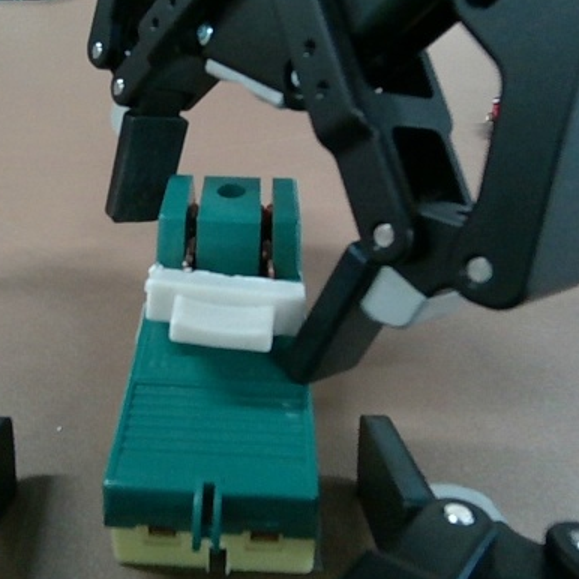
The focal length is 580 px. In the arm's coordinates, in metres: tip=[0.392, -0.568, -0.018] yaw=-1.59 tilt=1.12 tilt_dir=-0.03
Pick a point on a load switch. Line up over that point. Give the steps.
Load switch: at (216, 426)
Spot straight below the gripper: (187, 449)
Offset right in the image ≈ 0.008 m
Offset up in the image ≈ -0.023 m, after correcting for the viewing angle (in raw pixels, the point is above the landing spot)
Image right, in the arm's axes = (cos(yaw), sin(yaw)) = (cos(-1.59), sin(-1.59)) = (-0.019, -1.000)
Image up, in the arm's axes = (-sin(yaw), cos(yaw)) = (1.000, -0.019)
Move = offset right * image right + offset up * image up = 0.008 * (-0.019, -1.000) + (-0.023) * (1.000, -0.019) = (-0.023, -0.008) m
Target = tip + move = (0.392, -0.568) + (-0.023, -0.008) = (0.369, -0.576) m
Distance to move = sqrt((-0.023)^2 + (-0.008)^2) = 0.024 m
Lined up before the move (within 0.02 m)? 0.024 >= 0.02, so no
